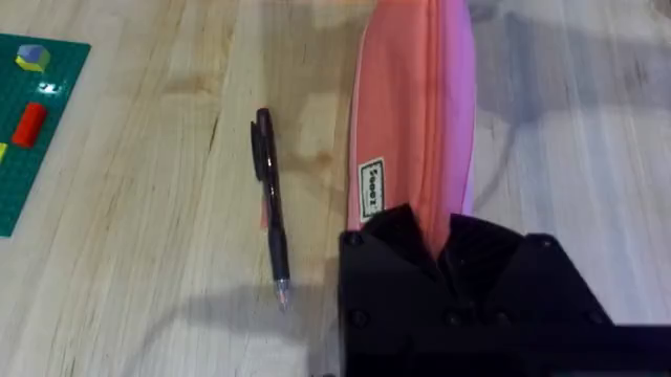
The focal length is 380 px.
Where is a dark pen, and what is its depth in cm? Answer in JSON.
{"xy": [271, 204], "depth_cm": 26.4}
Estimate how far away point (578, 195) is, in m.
0.277
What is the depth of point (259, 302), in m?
0.246
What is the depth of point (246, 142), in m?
0.285
